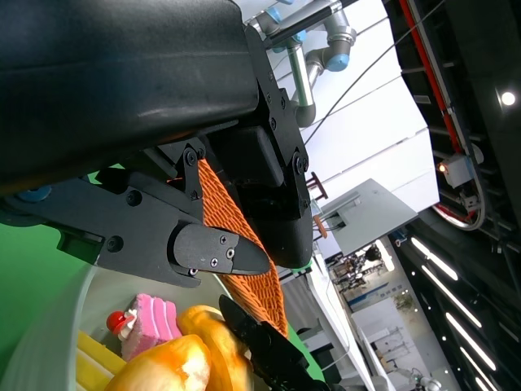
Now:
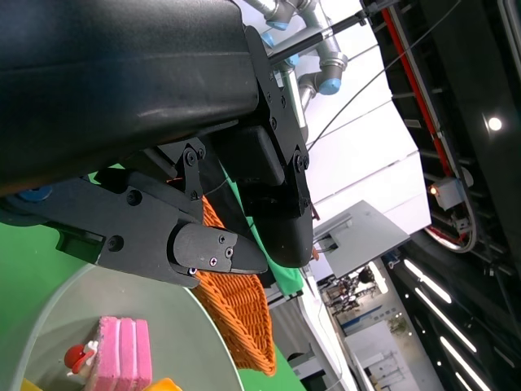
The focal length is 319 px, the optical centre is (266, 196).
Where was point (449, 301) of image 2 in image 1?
[456, 278]
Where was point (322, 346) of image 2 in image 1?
[330, 321]
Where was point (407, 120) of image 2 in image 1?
[416, 96]
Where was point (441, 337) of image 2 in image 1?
[447, 313]
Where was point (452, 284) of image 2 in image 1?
[459, 262]
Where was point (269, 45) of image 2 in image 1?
[275, 20]
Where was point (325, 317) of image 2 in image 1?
[332, 293]
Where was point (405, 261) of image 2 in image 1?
[412, 239]
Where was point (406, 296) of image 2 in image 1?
[413, 273]
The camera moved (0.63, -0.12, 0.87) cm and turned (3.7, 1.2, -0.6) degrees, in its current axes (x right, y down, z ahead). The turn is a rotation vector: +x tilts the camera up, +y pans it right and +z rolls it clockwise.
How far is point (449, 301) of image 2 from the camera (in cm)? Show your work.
Same point in image 1: (456, 278)
Lens distortion: small
Corrected for the turn = (456, 278) rotated by (-3.7, -1.2, 0.6) degrees = (450, 301)
Parallax in x = 450 - 449 = 1 px, too small to triangulate
Depth by eye ≈ 544.6 cm
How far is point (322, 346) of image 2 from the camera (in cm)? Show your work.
Same point in image 1: (330, 321)
Lens distortion: small
Corrected for the turn = (330, 321) rotated by (-3.7, -1.2, 0.6) degrees = (323, 346)
Parallax in x = 323 - 322 = 1 px, too small to triangulate
Depth by eye ≈ 116.4 cm
